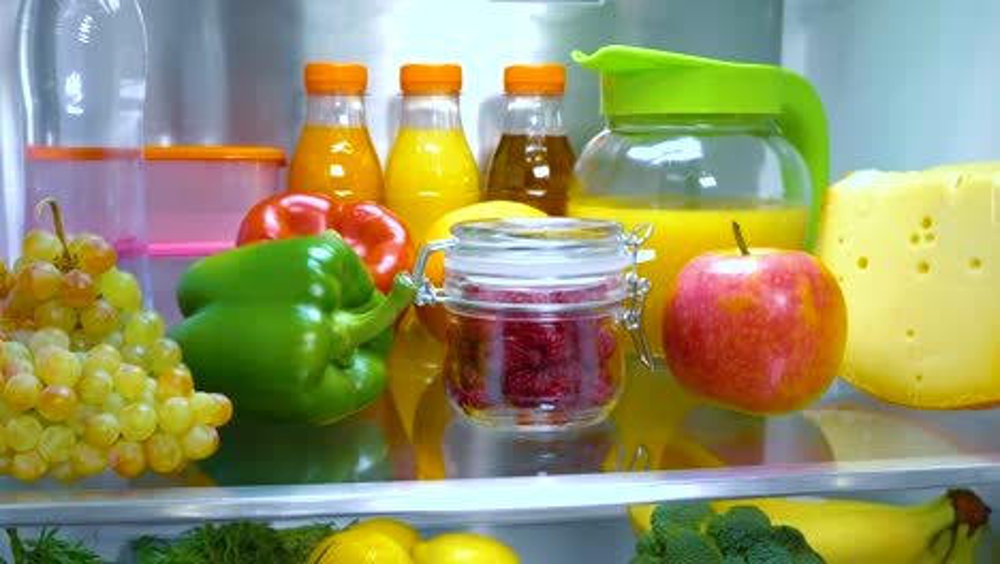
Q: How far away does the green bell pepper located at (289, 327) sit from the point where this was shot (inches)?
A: 31.6 inches
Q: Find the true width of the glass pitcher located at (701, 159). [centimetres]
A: 16.0 centimetres
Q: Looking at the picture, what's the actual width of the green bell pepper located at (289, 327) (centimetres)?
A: 9.0 centimetres
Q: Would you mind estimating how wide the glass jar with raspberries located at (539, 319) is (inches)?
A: 4.0 inches
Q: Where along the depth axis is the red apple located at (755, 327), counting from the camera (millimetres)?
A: 800 millimetres
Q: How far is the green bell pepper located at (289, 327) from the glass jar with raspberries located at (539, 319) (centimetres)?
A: 12.2 centimetres
